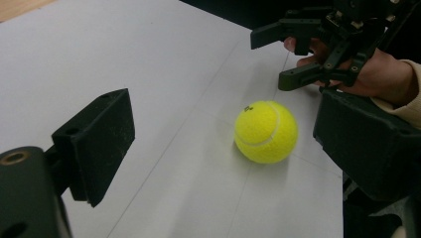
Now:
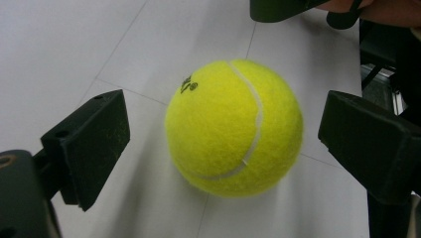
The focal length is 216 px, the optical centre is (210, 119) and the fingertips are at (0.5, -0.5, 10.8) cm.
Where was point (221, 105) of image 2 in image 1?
[263, 114]
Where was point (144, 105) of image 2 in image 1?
[217, 123]
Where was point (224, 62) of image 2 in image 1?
[264, 101]
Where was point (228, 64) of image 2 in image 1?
[266, 101]
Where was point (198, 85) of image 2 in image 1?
[253, 108]
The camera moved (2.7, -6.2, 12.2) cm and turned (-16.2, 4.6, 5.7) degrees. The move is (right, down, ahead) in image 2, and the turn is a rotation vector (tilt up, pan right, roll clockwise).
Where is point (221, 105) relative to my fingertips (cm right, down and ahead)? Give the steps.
Same point in image 1: (263, 114)
Lens distortion: small
With the camera's turn undone = (263, 114) rotated by (16.2, -4.6, -5.7) degrees = (243, 47)
Disparity in y = 47 - 105 = -58 px
Pixels from centre = 47 - 119 = -72 px
Depth = (focal length × move down - pixels from centre × move ahead) / disparity = (216 × (-6.2) - (-72) × 12.2) / (-58) = (-1339.2 - (-878.4)) / (-58) = -460.8 / (-58) = 7.9 cm
Right of the camera = (x - centre x) × depth / focal length = (221 - 210) × 7.9 / 216 = 0.4 cm
Down from the camera = (y - centre y) × depth / focal length = (105 - 119) × 7.9 / 216 = -0.5 cm
From the fingertips = (right, down, depth) - fingertips = (0.4, -0.5, 7.9) - (0.5, -0.5, 10.8) = (-0.1, 0.0, -2.9) cm
Would the fingertips close on that exact spot? maybe
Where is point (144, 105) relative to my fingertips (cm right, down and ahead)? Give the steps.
Same point in image 1: (217, 123)
Lens distortion: small
With the camera's turn undone = (217, 123) rotated by (16.2, -4.6, -5.7) degrees = (197, 61)
Disparity in x = 197 - 144 = 53 px
Pixels from centre = 197 - 210 = -13 px
Depth = (focal length × move right - pixels from centre × move ahead) / disparity = (216 × 2.7 - (-13) × 12.2) / 53 = (583.2 - (-158.6)) / 53 = 741.8 / 53 = 14.0 cm
Right of the camera = (x - centre x) × depth / focal length = (144 - 210) × 14.0 / 216 = -4.3 cm
Down from the camera = (y - centre y) × depth / focal length = (105 - 119) × 14.0 / 216 = -0.9 cm
From the fingertips = (right, down, depth) - fingertips = (-4.3, -0.9, 14.0) - (0.5, -0.5, 10.8) = (-4.8, -0.4, 3.2) cm
Would the fingertips close on that exact spot? no
